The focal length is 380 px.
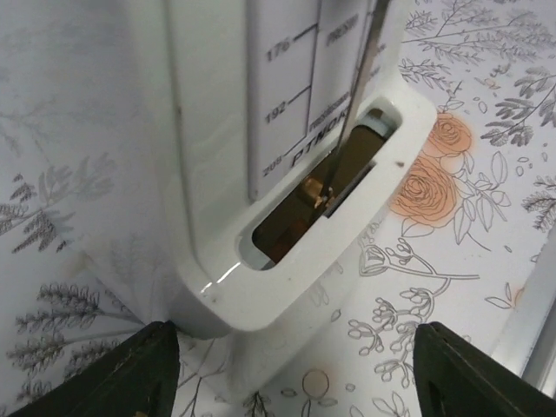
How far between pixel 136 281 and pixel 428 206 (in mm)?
124

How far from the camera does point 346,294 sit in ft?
0.46

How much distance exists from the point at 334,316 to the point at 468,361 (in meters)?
0.07

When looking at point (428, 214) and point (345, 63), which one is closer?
point (345, 63)

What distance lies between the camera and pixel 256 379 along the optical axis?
0.12 m

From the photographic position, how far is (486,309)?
0.14m

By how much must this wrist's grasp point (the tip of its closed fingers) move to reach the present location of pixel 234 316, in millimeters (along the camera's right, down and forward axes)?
(-14, -13, -22)

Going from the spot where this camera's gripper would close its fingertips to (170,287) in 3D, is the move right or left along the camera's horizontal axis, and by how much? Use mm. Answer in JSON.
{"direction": "left", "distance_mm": 28}

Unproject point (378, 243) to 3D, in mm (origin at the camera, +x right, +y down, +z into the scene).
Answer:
(41, 14, 152)

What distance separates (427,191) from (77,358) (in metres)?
0.15

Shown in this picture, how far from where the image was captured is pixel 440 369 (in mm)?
77

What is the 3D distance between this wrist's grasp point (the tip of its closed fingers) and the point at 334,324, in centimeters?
4.2

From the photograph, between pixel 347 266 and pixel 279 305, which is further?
pixel 347 266

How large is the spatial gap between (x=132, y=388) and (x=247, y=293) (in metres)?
0.03

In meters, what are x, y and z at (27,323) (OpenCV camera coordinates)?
(-0.079, 0.036, 0.121)

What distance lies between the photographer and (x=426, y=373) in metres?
0.09

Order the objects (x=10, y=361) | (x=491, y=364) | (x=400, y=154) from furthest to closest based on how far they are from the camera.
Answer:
(x=10, y=361) > (x=400, y=154) > (x=491, y=364)

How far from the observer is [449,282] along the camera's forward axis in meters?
0.15

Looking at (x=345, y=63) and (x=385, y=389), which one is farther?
(x=385, y=389)

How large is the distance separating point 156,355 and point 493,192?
0.16 metres

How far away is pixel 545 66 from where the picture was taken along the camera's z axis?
22.8 cm

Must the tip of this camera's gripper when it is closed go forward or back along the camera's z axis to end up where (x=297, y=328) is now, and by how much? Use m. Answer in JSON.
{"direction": "forward", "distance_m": 0.035}

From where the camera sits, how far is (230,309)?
0.241 feet

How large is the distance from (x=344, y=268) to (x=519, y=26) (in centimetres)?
22.6

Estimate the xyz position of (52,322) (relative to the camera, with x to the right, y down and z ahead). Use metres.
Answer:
(-0.072, 0.037, 0.122)

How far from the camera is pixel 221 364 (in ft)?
0.40

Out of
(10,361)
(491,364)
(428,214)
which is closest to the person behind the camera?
(491,364)
